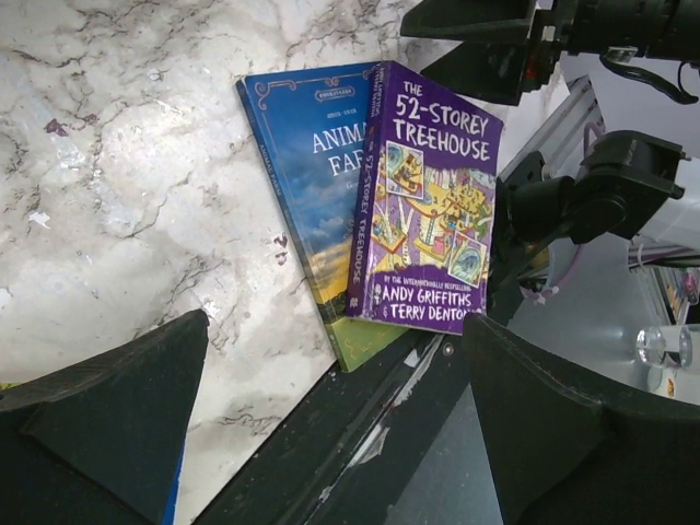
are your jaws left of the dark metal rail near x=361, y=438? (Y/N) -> Y.
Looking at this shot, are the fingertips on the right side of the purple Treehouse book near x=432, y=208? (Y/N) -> N.
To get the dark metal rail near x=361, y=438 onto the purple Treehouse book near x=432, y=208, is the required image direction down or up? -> Up.
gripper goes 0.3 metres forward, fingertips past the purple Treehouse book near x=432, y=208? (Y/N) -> Y.
